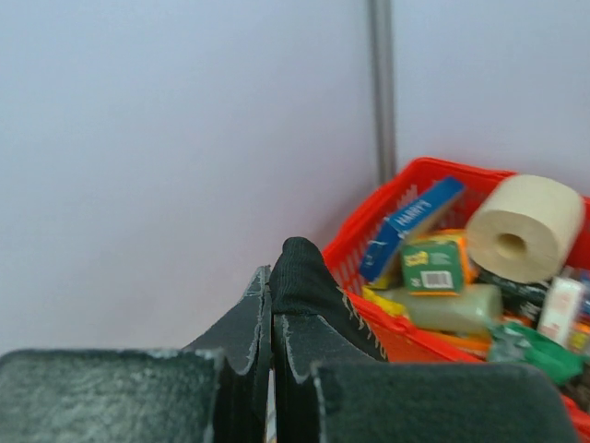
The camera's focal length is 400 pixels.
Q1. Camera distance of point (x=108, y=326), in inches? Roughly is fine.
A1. About 15 inches

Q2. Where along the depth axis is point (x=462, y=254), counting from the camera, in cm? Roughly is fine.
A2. About 54 centimetres

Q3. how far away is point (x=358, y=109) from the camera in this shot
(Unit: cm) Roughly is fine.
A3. About 63 centimetres

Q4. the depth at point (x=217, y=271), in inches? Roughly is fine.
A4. About 19 inches

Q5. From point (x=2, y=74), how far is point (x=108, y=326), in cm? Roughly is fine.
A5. About 24 centimetres

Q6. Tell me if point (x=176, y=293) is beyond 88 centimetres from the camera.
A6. No

